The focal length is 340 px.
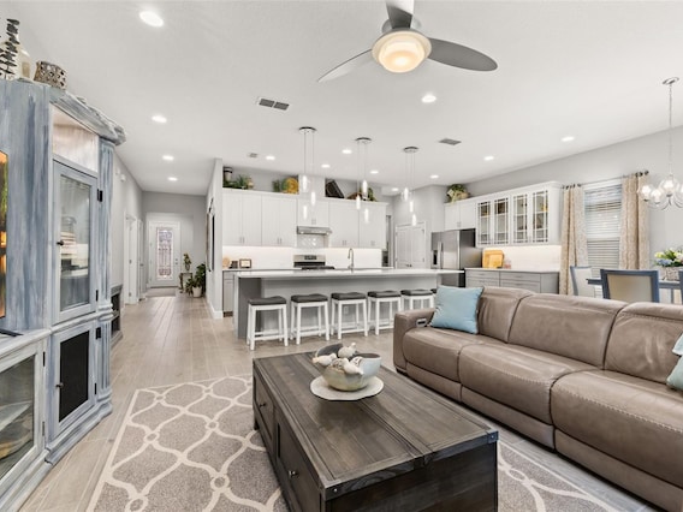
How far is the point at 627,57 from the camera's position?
2845mm

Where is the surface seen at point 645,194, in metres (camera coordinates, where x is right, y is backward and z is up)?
(3.91, -4.12, 0.80)

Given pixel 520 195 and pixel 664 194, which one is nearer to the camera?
pixel 664 194

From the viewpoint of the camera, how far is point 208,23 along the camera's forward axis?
2.59 m

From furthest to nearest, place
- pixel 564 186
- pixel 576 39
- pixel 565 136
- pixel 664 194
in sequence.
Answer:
pixel 564 186 → pixel 565 136 → pixel 664 194 → pixel 576 39

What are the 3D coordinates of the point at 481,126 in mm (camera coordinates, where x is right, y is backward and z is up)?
(1936, -4528, 1779)

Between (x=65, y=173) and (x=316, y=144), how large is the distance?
373cm

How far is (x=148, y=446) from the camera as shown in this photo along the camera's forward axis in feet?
7.09

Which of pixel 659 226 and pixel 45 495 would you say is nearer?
pixel 45 495

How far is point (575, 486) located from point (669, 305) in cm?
128

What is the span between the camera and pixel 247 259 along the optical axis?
7.28 meters

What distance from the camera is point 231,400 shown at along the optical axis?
280 cm

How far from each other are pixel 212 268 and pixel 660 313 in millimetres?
7561

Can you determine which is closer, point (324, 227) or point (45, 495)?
point (45, 495)

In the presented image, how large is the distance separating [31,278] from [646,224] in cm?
677

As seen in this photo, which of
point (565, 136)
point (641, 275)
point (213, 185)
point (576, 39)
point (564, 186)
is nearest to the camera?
point (576, 39)

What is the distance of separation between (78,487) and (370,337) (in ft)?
11.7

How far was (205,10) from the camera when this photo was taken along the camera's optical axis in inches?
96.2

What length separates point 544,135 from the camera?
4.81 metres

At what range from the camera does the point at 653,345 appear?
1.94 metres

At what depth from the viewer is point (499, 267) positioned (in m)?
7.21

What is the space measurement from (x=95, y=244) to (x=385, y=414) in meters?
2.32

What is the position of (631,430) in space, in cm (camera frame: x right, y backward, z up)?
(136, -150, -82)
